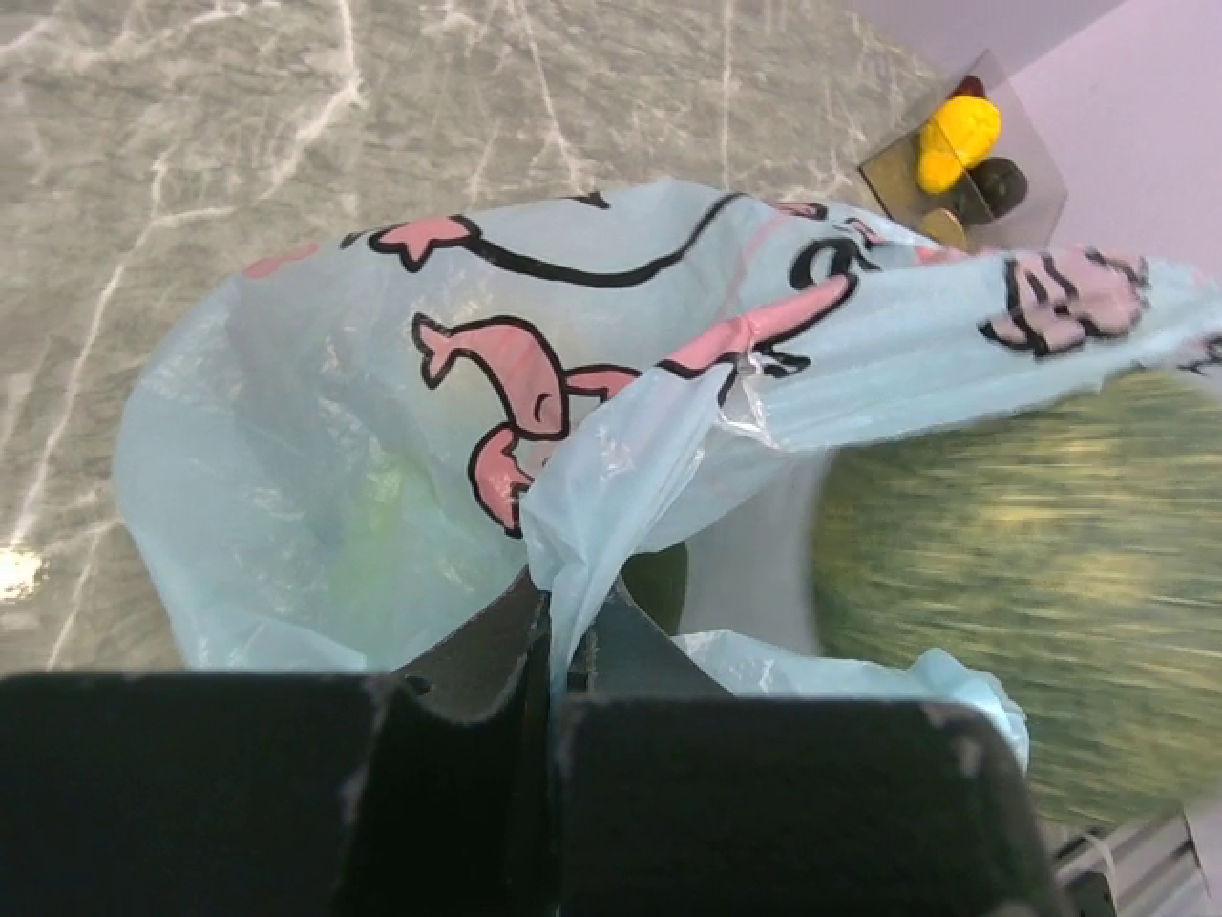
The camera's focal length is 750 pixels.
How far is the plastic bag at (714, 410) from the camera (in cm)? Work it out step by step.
Actual size ~ 28.2 cm
Edges: (118, 502), (1203, 335)
Size in pixels = sqrt((1203 - 118)**2 + (502 - 335)**2) = 1098 px
Distance from the camera = focal length * actual size / size in pixels = 750 * 28.2 / 1098 = 19.3 cm
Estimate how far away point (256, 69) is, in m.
0.307
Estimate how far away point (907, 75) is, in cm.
70.5
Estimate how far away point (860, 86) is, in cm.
63.8
